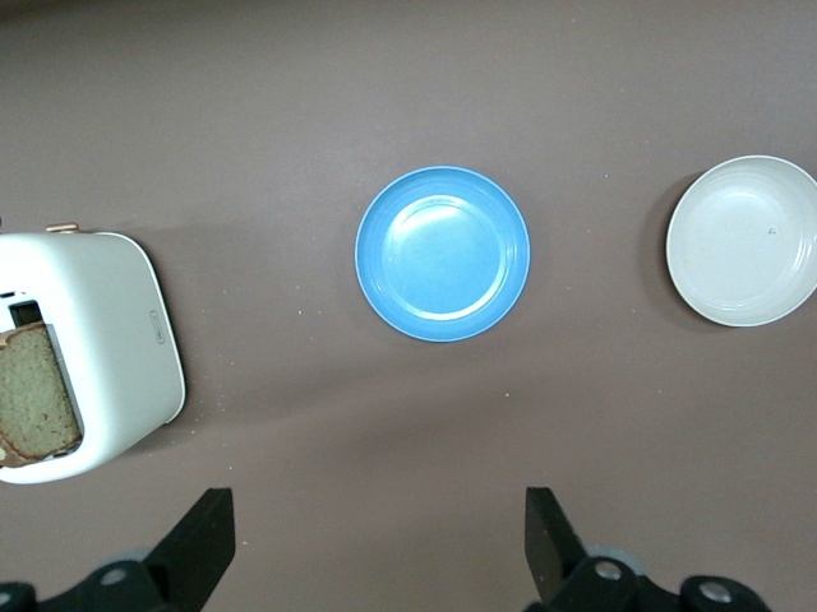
### 50 cm wide hole, the blue plate at (x=443, y=245) pass or not
yes

### What is the distance between the camera and the blue plate at (x=443, y=245)? Give it in centimetres. Reply in plain English.
In camera coordinates, the blue plate at (x=443, y=245) has a depth of 57.3 cm.

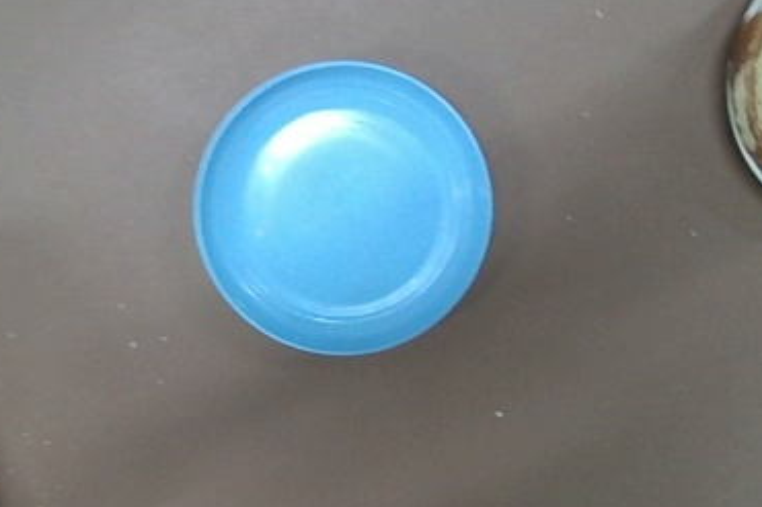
### What is the distance between the camera and the blue plate at (x=344, y=193)? Give it in centimetres. Reply in plain English.
In camera coordinates, the blue plate at (x=344, y=193) has a depth of 54.6 cm.

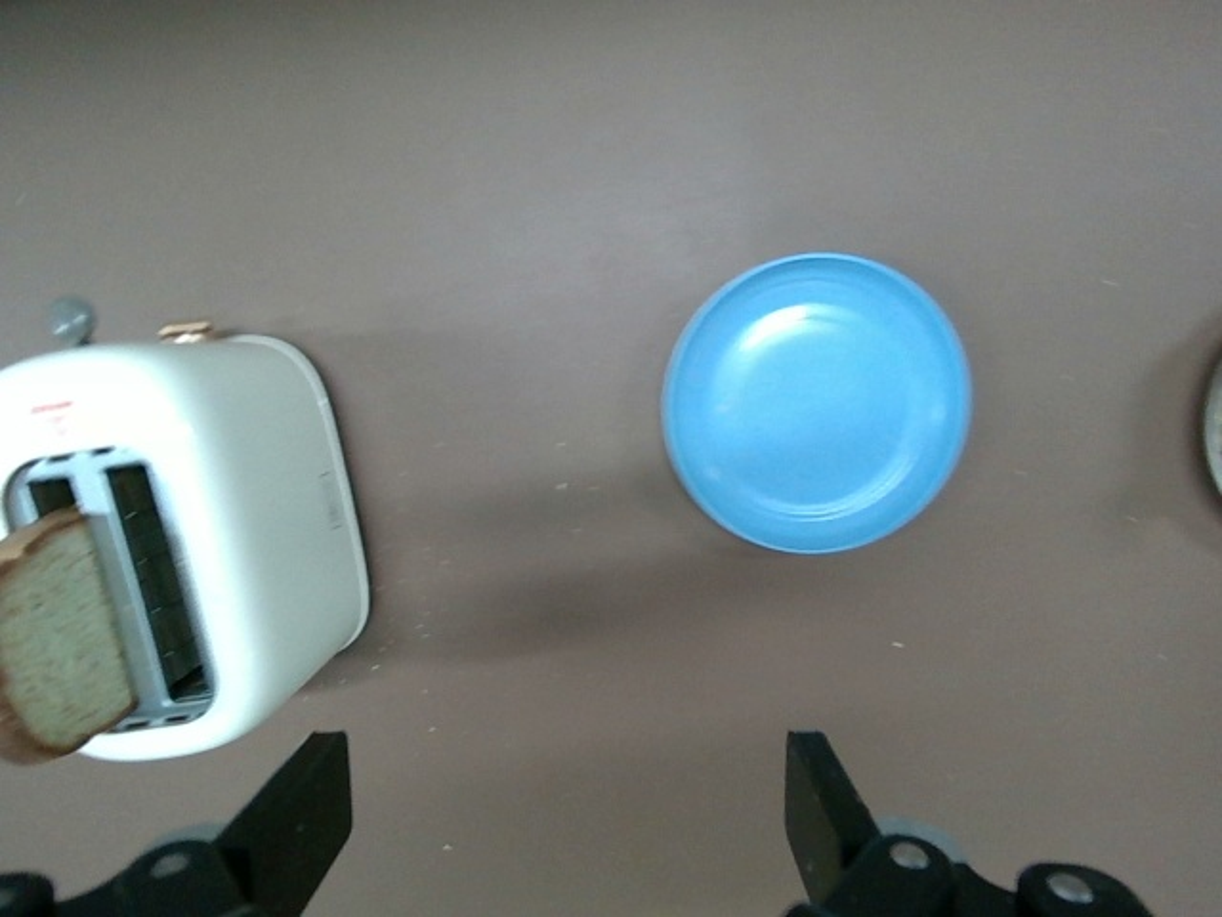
### What is the distance between the camera and the bread slice at (x=65, y=682)? Give it in centimetres. Reply in plain English.
In camera coordinates, the bread slice at (x=65, y=682) has a depth of 34.6 cm.

